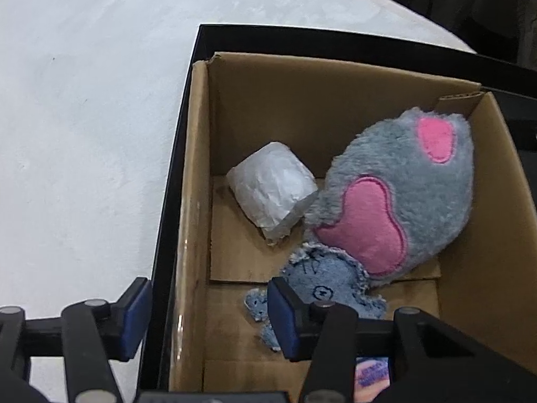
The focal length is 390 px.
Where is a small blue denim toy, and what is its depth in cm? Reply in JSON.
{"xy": [326, 281], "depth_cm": 17.8}
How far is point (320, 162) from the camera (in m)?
0.219
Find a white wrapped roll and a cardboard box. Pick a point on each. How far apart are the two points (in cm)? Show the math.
White wrapped roll: pixel (274, 189), depth ≈ 19.7 cm
Cardboard box: pixel (499, 252), depth ≈ 14.9 cm
Difference across the image ≈ 11.1 cm
Depth difference = 19.7 - 14.9 = 4.8 cm
Total distance = √(difference across the image² + depth difference²) = √(11.1² + 4.8²) = 12.1 cm
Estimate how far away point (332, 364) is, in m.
0.071
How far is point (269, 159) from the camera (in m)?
0.203
